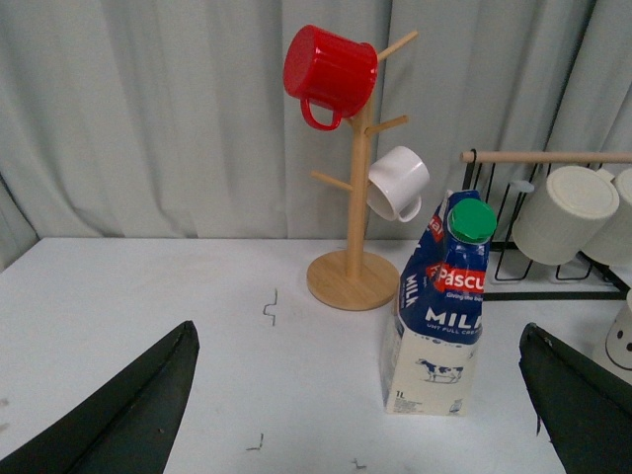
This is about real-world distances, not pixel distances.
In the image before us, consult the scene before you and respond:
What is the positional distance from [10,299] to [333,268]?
1.416ft

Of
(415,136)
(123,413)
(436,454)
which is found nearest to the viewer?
(123,413)

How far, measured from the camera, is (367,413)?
1.209ft

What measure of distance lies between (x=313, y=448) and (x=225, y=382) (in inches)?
4.53

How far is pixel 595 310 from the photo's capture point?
19.59 inches

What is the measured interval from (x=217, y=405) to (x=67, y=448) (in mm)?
343

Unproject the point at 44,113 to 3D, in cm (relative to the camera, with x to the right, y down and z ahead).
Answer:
(-35.6, -17.1, 51.2)

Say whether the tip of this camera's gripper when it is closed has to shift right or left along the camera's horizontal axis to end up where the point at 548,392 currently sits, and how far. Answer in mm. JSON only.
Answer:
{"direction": "right", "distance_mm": 43}

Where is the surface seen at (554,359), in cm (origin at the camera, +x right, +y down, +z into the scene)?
(5.2, 2.6, 8.6)

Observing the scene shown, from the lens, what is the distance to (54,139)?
0.535 meters

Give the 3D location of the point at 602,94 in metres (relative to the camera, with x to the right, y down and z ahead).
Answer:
(0.357, -0.185, 0.486)

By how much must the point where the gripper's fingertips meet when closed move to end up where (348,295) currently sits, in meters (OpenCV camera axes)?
(0.032, 0.045, 0.398)

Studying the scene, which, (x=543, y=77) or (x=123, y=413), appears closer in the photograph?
(x=123, y=413)

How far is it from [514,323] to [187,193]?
0.473 m

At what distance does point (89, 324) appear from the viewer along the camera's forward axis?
0.478m

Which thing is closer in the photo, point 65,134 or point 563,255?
point 563,255

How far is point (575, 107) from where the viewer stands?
1.637 feet

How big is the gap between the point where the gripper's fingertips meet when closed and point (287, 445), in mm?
287

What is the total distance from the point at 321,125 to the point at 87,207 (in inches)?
16.61

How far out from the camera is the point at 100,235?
0.648m

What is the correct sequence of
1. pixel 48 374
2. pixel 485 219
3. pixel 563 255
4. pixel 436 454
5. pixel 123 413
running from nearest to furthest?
pixel 123 413 < pixel 485 219 < pixel 436 454 < pixel 48 374 < pixel 563 255

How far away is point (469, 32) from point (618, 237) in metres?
0.292

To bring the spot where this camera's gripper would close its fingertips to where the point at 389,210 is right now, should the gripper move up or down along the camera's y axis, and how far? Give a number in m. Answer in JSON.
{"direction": "up", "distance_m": 0.061}

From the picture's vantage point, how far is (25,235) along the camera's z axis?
0.619 metres

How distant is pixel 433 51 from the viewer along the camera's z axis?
458 mm

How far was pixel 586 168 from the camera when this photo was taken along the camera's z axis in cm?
48.9

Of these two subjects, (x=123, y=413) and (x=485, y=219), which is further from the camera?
(x=485, y=219)
